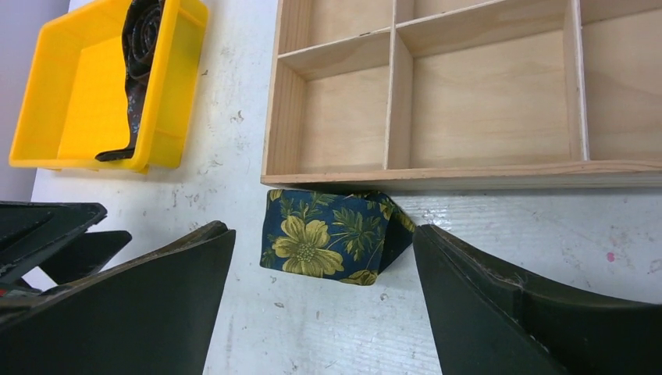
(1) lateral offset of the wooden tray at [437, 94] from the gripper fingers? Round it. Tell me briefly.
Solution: That's 9 centimetres right.
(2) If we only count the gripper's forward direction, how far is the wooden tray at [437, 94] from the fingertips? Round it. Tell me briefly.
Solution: I'd say 15 centimetres.
